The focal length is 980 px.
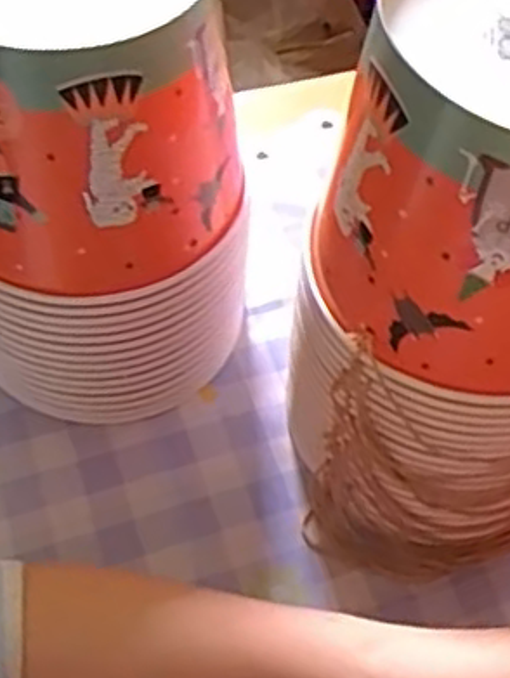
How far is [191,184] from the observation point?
1.470ft

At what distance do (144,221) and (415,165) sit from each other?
14.8 centimetres

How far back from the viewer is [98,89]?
1.266 ft

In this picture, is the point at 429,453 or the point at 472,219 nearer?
the point at 472,219

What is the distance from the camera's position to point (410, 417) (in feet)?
1.419

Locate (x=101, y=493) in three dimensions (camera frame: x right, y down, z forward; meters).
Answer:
(-0.081, 0.081, 0.534)

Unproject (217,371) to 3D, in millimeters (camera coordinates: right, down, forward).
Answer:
(-21, 19, 573)

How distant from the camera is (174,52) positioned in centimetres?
39.1

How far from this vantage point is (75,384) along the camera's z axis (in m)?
0.538

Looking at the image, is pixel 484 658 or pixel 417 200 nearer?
pixel 484 658

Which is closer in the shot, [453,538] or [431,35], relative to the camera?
[431,35]

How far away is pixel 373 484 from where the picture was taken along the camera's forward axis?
495 millimetres

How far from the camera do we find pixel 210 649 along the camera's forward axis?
351mm

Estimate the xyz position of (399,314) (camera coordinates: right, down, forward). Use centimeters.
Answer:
(5.7, -1.0, 38.8)

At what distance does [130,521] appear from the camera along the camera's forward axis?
0.525m

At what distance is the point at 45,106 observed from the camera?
390mm

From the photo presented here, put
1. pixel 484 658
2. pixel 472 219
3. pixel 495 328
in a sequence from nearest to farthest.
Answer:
1. pixel 484 658
2. pixel 472 219
3. pixel 495 328

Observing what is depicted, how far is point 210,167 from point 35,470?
19.9cm

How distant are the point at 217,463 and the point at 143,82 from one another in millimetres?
234

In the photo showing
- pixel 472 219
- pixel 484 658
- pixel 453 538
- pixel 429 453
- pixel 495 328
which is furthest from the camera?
pixel 453 538

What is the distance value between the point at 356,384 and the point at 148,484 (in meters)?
0.158

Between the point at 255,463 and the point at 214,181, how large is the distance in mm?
169
